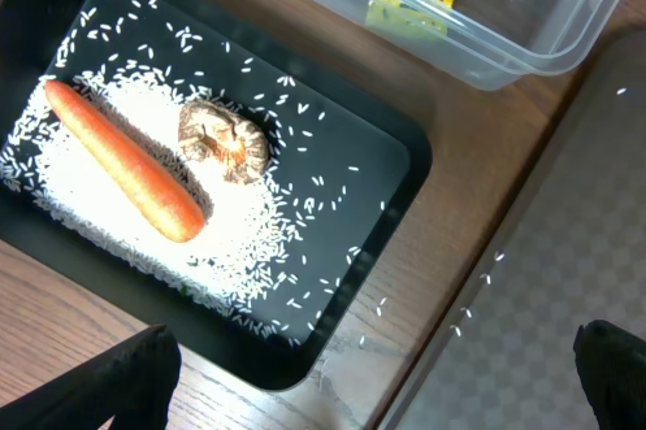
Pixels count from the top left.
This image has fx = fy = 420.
> What's the span of the carrot along its longest direction (centimetres)? Round it. Answer in a sentence.
I make the carrot about 14 cm.
> Report the depth value at the black tray at (30,25). Answer in centimetres. Round it. Tell me briefly.
Around 27 cm.
